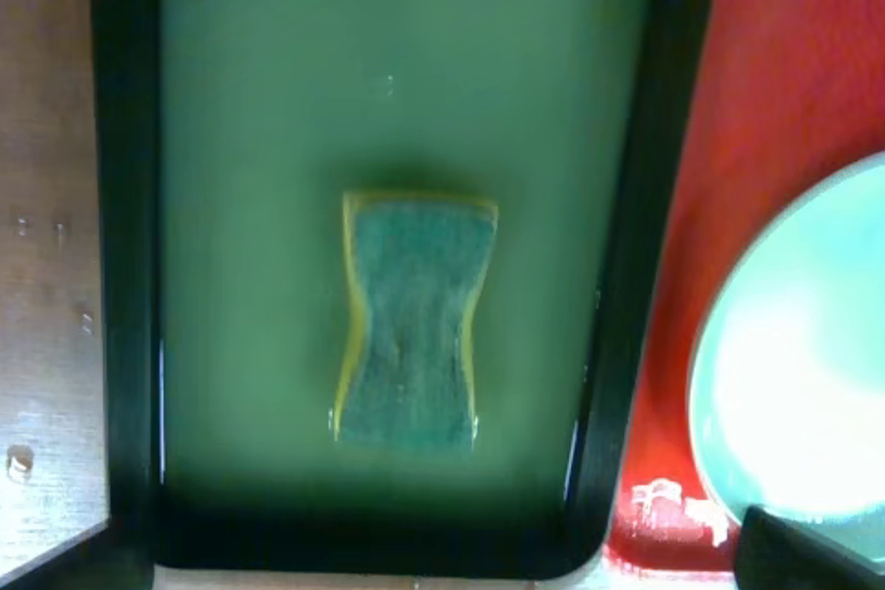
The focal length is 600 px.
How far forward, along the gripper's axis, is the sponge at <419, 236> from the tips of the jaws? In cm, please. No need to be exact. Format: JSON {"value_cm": 13}
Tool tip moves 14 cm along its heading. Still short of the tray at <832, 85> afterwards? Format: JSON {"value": true}
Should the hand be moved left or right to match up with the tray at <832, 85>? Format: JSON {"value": "right"}
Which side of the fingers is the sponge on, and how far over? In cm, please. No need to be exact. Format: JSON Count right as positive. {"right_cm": -1}
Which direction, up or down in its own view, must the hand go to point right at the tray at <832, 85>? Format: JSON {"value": "up"}
